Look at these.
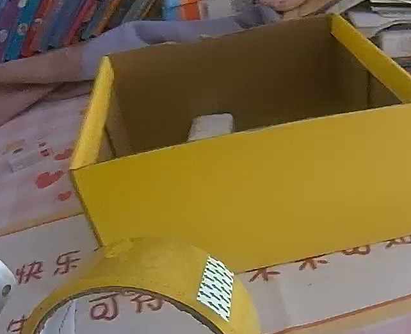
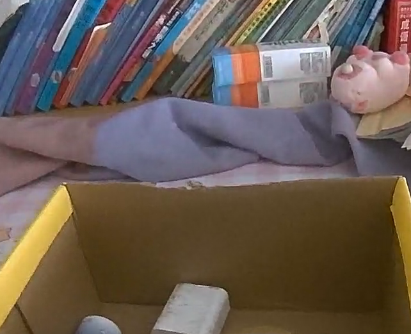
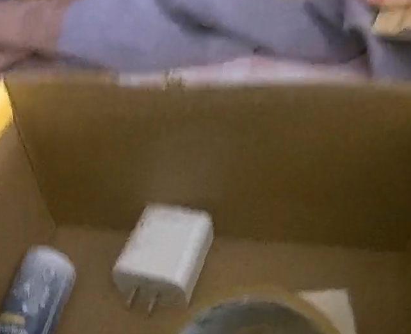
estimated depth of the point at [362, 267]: 0.271 m
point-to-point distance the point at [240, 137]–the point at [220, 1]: 0.279 m
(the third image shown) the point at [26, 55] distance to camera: 0.507 m
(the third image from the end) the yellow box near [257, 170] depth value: 0.306 m
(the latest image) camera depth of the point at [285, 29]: 0.469 m
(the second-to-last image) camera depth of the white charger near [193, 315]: 0.331 m
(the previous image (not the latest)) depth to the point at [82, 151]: 0.574 m
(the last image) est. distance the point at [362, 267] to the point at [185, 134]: 0.131 m
